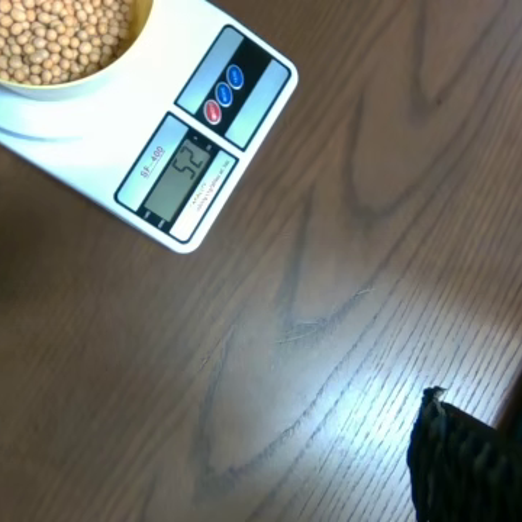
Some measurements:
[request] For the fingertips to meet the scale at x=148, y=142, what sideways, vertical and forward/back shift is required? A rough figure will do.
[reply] 3cm left, 1cm up and 23cm forward from the fingertips.
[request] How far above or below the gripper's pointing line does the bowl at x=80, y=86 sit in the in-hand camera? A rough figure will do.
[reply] The bowl is 5cm up.
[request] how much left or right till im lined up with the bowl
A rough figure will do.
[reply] 6cm left, more or less.
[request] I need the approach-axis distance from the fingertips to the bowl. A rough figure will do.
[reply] Around 19cm forward.
